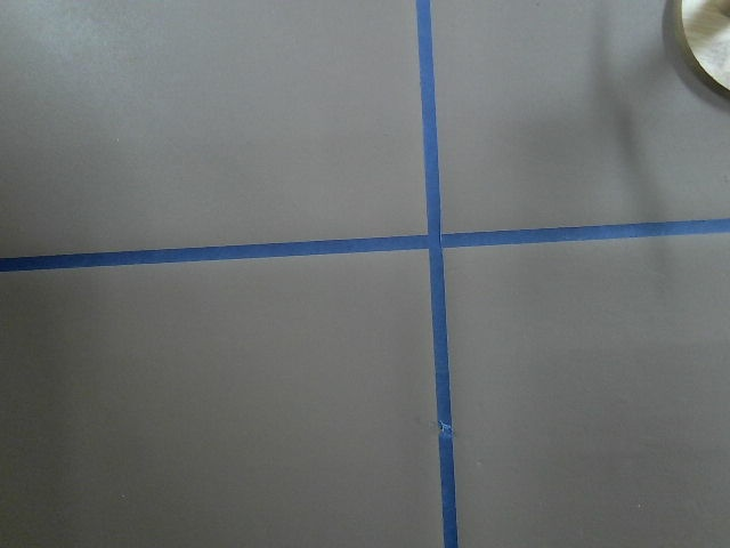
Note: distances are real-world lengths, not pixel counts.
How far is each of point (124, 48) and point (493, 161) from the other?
0.904 feet

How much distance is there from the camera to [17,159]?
383mm

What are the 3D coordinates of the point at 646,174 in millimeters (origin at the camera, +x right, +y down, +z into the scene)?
(195, -71, 368)

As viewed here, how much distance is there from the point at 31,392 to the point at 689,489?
471 millimetres

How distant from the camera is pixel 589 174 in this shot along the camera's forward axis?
1.211 feet

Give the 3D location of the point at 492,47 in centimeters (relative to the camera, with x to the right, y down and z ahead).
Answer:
(8.9, -16.1, 37.1)

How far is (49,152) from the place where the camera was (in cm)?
38.2

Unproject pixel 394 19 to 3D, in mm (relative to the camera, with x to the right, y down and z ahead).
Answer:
(20, -181, 374)

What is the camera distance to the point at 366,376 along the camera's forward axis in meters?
0.375

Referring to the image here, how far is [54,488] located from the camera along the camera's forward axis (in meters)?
0.381

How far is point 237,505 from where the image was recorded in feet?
1.238

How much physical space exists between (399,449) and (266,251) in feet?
0.552

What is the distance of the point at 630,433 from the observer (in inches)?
14.50

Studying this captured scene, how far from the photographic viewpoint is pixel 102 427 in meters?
0.380

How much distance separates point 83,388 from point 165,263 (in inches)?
4.26

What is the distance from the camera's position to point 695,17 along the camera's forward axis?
35.5 centimetres

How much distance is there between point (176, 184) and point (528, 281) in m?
0.259

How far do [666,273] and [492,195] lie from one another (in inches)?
5.19
